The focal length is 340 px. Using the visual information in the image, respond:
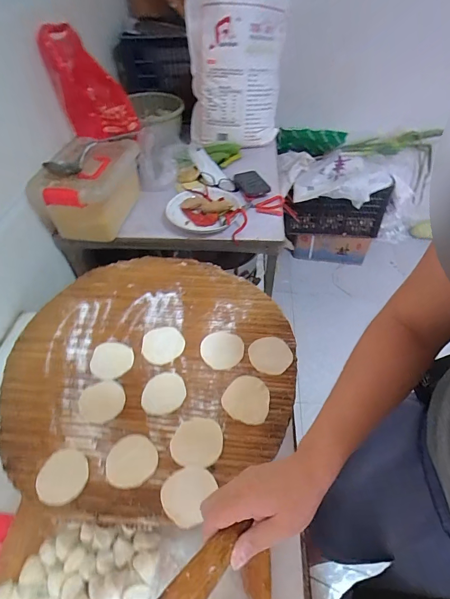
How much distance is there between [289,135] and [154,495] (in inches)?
58.43

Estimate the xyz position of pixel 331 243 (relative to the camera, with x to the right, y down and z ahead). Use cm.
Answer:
(57.7, -30.3, 181.8)

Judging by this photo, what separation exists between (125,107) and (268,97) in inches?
18.37

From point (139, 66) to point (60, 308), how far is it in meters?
1.152

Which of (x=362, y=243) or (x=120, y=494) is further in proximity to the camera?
(x=362, y=243)

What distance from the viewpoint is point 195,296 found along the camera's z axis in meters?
0.634

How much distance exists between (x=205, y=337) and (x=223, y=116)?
880 mm

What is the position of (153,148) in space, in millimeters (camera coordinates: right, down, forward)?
(-211, -448, 1002)

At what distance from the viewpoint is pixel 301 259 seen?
6.205 feet

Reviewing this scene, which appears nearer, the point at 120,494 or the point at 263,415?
the point at 120,494

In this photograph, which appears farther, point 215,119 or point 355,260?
point 355,260

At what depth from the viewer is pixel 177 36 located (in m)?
1.242

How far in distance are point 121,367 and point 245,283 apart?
0.888 feet

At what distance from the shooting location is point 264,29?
989mm

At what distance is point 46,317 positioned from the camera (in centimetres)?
61.8

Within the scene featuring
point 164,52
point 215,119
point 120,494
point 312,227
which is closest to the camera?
point 120,494

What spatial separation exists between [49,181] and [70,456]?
64.4 cm

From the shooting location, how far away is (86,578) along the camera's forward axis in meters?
0.433

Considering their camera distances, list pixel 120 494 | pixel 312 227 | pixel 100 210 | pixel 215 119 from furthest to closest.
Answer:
pixel 312 227, pixel 215 119, pixel 100 210, pixel 120 494

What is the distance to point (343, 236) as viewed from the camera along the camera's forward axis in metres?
1.777

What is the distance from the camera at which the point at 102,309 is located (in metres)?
0.627

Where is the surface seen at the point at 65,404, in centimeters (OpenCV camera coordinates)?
(-23.6, 15.6, 50.0)

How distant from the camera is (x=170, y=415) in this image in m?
0.487
